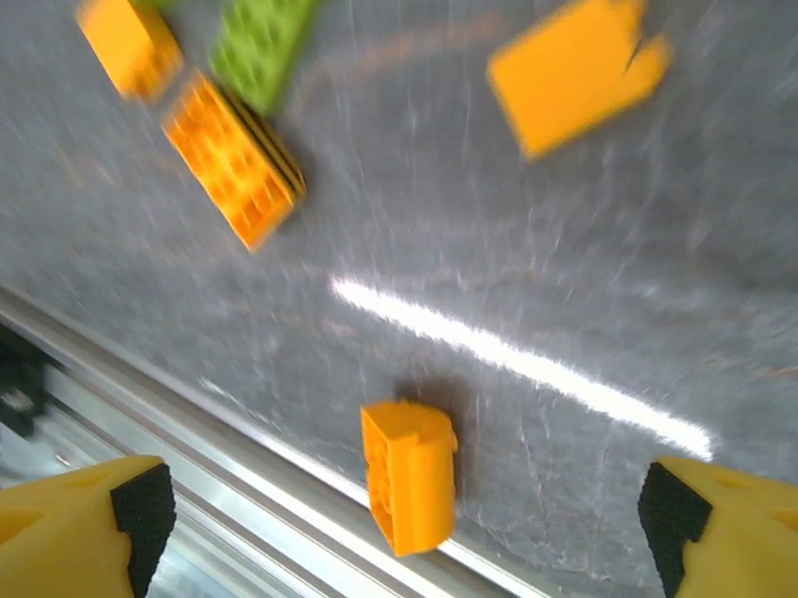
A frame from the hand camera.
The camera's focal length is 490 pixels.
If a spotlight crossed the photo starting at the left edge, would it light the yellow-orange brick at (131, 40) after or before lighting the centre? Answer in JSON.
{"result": "before"}
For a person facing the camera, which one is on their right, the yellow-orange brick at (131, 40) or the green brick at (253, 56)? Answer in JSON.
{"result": "the yellow-orange brick"}
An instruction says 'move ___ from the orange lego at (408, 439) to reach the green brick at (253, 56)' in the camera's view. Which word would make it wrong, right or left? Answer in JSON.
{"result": "right"}
